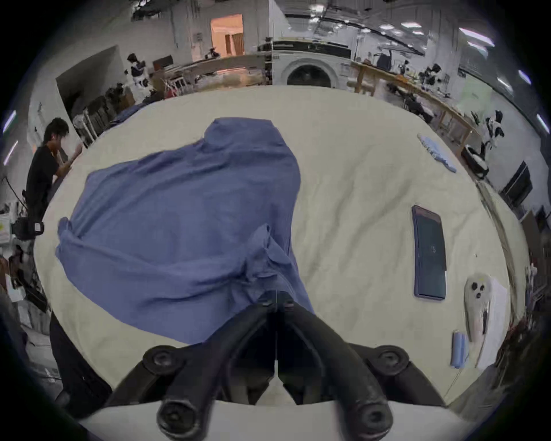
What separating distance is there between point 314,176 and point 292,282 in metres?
0.182

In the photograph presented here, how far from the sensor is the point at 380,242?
7.88 inches

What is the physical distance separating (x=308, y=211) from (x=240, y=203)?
3.92 inches

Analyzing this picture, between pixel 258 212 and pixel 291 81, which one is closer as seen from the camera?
pixel 258 212

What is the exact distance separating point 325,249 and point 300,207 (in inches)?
2.85

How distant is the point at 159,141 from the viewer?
1.202 ft

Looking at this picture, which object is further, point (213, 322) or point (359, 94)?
point (359, 94)

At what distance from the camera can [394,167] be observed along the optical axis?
0.288 meters

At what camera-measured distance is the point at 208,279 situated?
16.5 cm

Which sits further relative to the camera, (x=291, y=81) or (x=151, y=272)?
(x=291, y=81)

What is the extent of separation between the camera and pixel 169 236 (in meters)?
0.215

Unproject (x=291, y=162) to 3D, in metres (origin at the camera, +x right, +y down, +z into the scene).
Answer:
(0.029, -0.107, 0.285)

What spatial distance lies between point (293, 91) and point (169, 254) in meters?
0.738

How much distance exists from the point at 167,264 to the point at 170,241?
38 millimetres

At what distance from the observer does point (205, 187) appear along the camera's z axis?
259mm

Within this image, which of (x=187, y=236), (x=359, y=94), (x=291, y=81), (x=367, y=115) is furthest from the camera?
(x=291, y=81)

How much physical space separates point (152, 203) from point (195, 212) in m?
0.109

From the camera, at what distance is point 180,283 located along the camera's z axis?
0.531 ft

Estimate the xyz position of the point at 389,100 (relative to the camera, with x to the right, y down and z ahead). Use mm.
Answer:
(2981, -3153, 2795)

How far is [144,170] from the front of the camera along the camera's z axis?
288 mm

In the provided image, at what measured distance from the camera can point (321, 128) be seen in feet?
1.180

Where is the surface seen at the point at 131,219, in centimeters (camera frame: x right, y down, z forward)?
(-27.4, -0.2, 23.1)

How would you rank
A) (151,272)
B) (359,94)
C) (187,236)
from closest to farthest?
(151,272) < (187,236) < (359,94)
